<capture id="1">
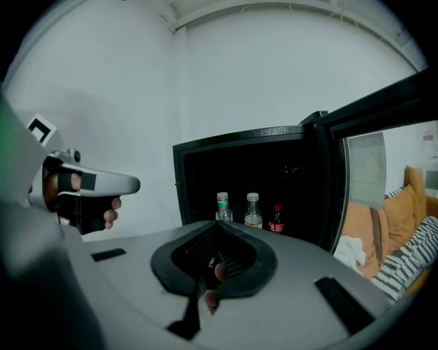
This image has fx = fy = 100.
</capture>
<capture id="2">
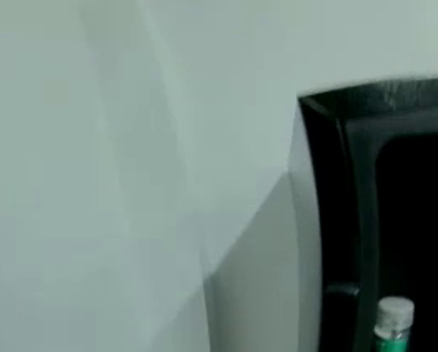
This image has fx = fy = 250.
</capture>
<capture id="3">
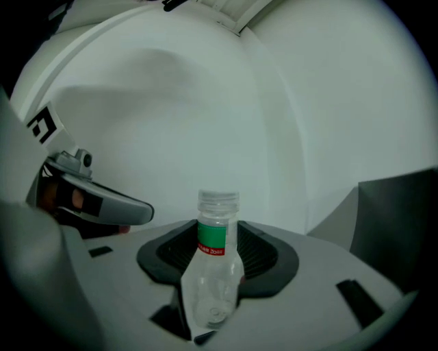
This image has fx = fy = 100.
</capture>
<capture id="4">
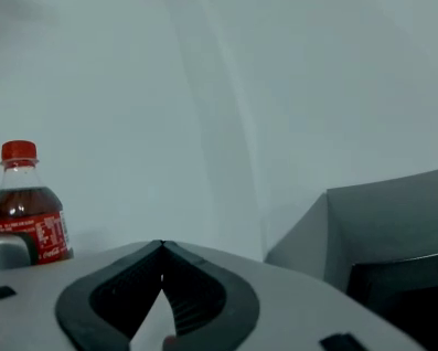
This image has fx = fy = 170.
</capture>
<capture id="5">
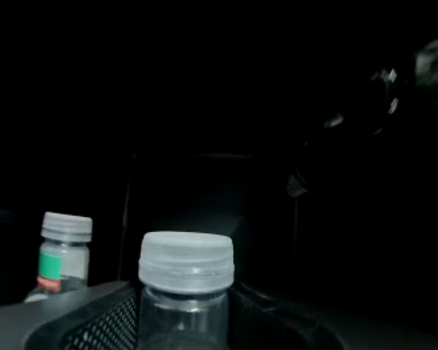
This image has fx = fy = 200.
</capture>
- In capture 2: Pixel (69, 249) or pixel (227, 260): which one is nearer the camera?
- Pixel (69, 249)
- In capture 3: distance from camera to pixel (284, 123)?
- 358 millimeters
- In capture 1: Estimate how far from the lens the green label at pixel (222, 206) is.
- 355 millimeters
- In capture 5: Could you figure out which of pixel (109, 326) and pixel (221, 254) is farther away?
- Pixel (221, 254)
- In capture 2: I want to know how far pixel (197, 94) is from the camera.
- 546 millimeters
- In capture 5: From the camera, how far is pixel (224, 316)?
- 83 millimeters
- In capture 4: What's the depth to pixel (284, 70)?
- 429 millimeters
